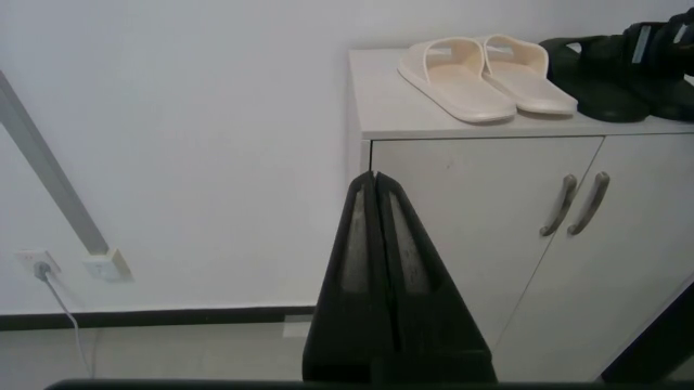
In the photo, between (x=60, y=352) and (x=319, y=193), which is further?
(x=60, y=352)

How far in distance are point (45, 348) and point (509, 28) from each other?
1.117 metres

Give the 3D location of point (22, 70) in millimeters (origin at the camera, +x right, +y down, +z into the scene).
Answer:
(-438, -177, 477)

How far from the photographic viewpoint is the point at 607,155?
331 mm

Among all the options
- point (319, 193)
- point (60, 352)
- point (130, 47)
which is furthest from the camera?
point (60, 352)

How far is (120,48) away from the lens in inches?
18.40

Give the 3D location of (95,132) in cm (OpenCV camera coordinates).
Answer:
(-37.9, -10.4, 53.5)

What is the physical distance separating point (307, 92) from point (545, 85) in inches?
12.30

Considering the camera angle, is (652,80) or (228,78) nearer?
(652,80)

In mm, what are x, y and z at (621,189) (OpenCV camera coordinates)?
(287, -12, 359)

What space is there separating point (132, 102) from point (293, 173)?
25.8 centimetres

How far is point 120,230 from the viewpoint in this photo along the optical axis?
65.4 centimetres

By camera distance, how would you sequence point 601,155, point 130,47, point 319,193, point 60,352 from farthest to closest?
1. point 60,352
2. point 319,193
3. point 130,47
4. point 601,155

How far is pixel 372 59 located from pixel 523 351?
519 millimetres

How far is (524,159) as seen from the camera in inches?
12.81

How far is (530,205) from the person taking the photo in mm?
362

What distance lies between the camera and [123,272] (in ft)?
2.364

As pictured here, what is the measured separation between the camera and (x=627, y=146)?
0.327 meters

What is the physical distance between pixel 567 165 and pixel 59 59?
2.076 feet

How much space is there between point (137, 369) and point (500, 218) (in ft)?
2.660

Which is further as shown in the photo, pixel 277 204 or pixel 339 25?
pixel 277 204

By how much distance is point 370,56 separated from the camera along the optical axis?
0.458 metres

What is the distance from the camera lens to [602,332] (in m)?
0.549
